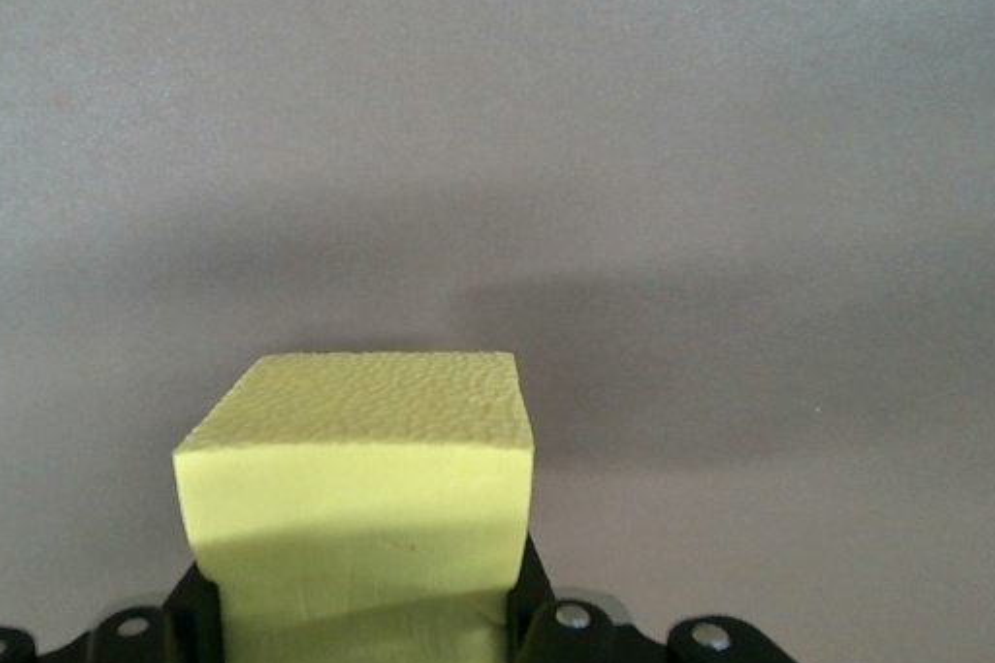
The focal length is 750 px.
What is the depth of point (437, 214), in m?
0.234
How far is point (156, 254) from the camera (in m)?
0.250
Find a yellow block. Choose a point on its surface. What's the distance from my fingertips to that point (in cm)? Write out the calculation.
Where the fingertips would meet: pixel (373, 547), depth: about 16.4 cm
Yellow block: pixel (355, 485), depth: about 11.7 cm
Ahead = object depth - fingertip depth = 11.7 - 16.4 = -4.7 cm
Right of the fingertips: about 0.0 cm
Down from the fingertips: about -2.7 cm
Total distance = sqrt(ahead^2 + right^2 + down^2) = sqrt((-4.7)^2 + 0.0^2 + (-2.7)^2) = 5.4 cm
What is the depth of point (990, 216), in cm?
21.2
